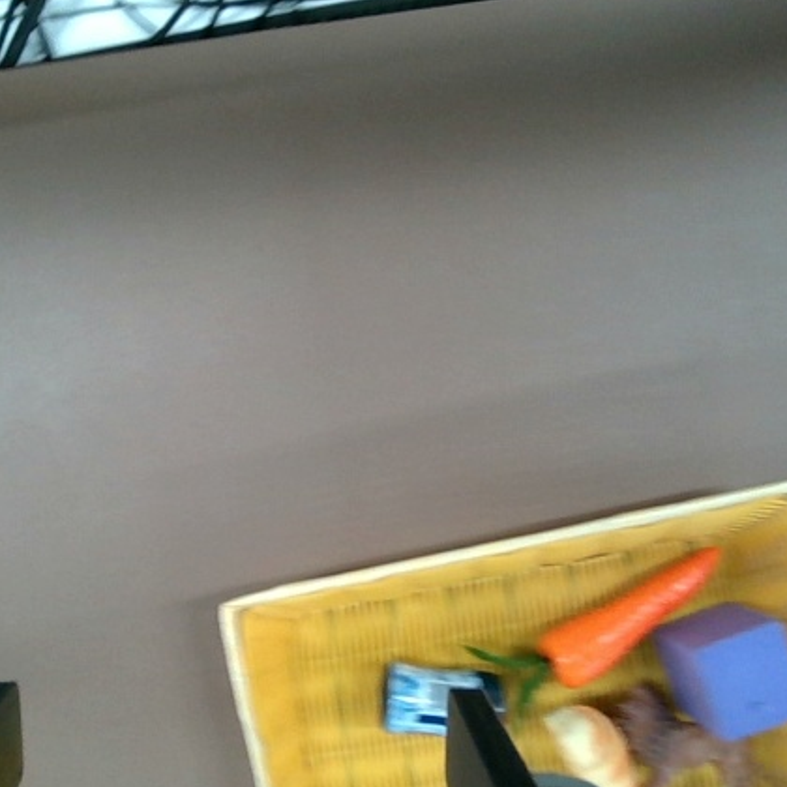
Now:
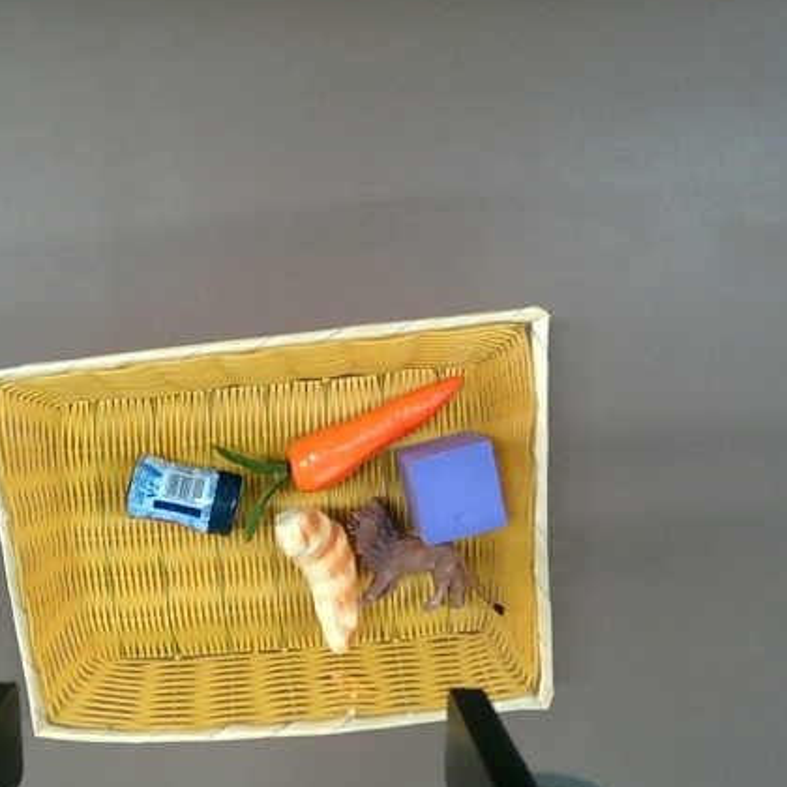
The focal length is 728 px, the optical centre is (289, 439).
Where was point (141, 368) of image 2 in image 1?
[397, 578]
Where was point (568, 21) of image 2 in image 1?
[775, 181]
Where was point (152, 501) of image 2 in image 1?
[414, 715]
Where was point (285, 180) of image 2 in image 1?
[505, 365]
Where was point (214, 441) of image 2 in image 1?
[458, 637]
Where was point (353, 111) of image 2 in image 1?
[567, 291]
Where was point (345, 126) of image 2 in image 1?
[561, 306]
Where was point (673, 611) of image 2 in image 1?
out of view
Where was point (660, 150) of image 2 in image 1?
out of view
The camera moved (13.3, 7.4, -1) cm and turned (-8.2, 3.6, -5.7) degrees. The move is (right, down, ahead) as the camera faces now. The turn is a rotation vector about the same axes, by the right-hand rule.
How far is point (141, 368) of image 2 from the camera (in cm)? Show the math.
Same point in image 1: (397, 578)
Lens distortion: small
With the camera's turn undone = (397, 578) rotated by (8.2, -3.6, 5.7) degrees = (340, 479)
Disparity in x = 340 - 141 = 199 px
Pixels from centre = 340 - 289 = 51 px
Depth = (focal length · move right - pixels from centre · move ahead) / disparity = (728 · 13.3 - 51 · (-1)) / 199 = (9682.4 - (-51)) / 199 = 9733.4 / 199 = 48.9 cm
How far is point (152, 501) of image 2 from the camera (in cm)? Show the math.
Same point in image 1: (414, 715)
Lens distortion: small
With the camera's turn undone = (414, 715) rotated by (8.2, -3.6, 5.7) degrees = (342, 608)
Disparity in x = 342 - 152 = 190 px
Pixels from centre = 342 - 289 = 53 px
Depth = (focal length · move right - pixels from centre · move ahead) / disparity = (728 · 13.3 - 53 · (-1)) / 190 = (9682.4 - (-53)) / 190 = 9735.4 / 190 = 51.2 cm
